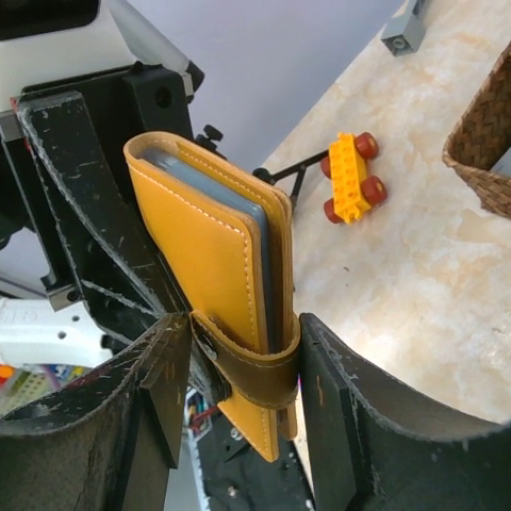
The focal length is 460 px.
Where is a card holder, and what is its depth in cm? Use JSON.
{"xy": [223, 238], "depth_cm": 11.9}
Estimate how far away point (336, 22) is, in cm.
62.3
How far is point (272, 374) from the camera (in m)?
0.135
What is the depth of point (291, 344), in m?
0.136
